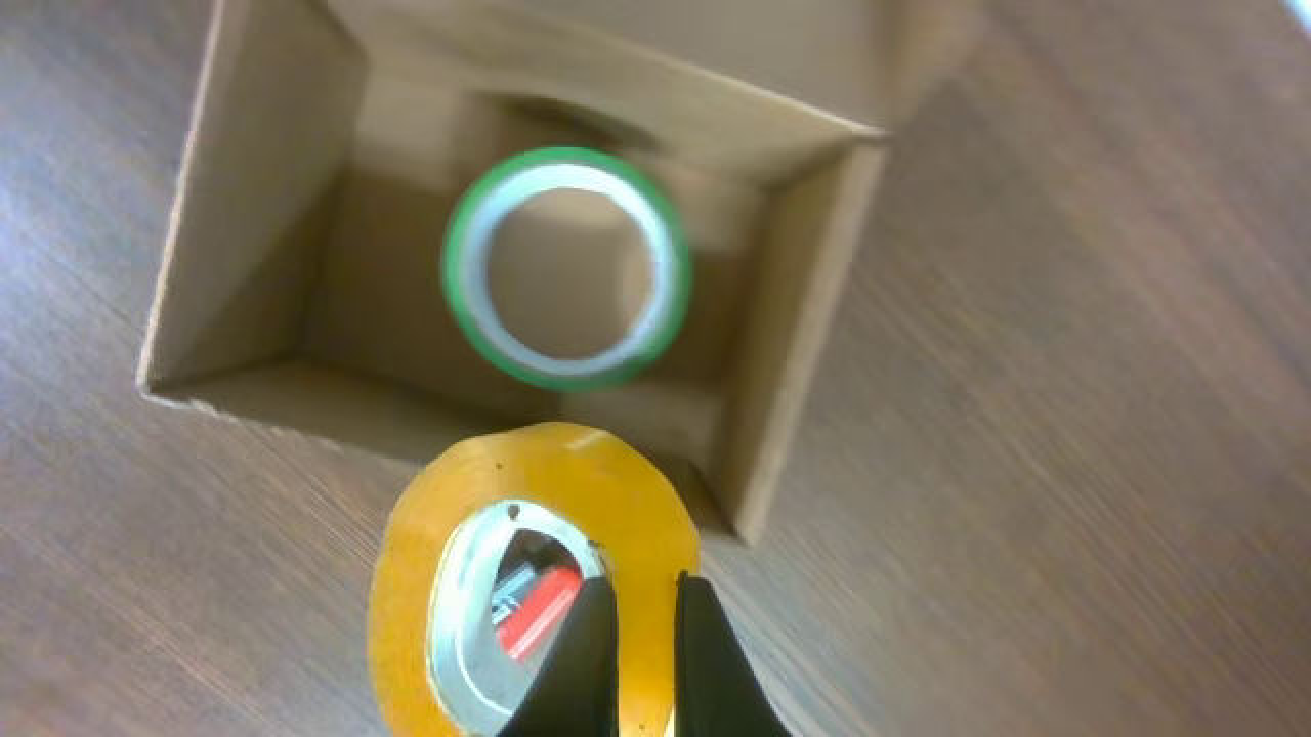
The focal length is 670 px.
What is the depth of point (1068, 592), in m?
0.34
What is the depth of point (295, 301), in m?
0.28
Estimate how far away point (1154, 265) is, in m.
0.32
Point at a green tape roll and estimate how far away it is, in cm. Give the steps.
Position in the image: (547, 170)
Opposite edges: (443, 269), (691, 269)
Size in pixels = 691 - 443 = 248 px
True size: about 9.3 cm
Distance from the camera = focal length * true size / size in pixels = 670 * 9.3 / 248 = 25.1 cm
